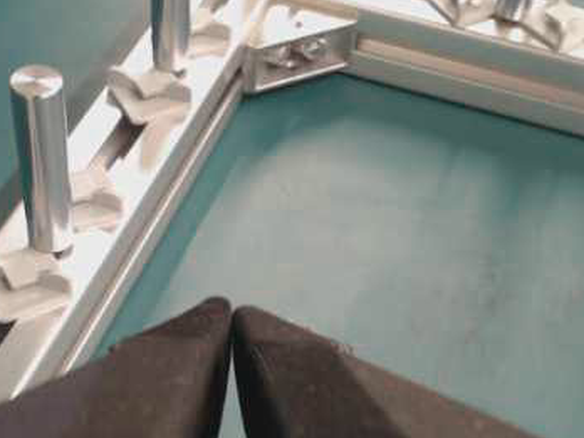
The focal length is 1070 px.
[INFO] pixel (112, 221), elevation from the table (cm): 3
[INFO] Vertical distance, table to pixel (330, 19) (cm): 2
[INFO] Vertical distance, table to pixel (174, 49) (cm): 4
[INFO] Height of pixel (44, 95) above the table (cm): 8
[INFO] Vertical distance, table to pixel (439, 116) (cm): 0
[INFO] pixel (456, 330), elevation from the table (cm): 0
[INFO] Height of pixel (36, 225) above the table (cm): 4
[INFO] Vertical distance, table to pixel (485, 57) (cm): 2
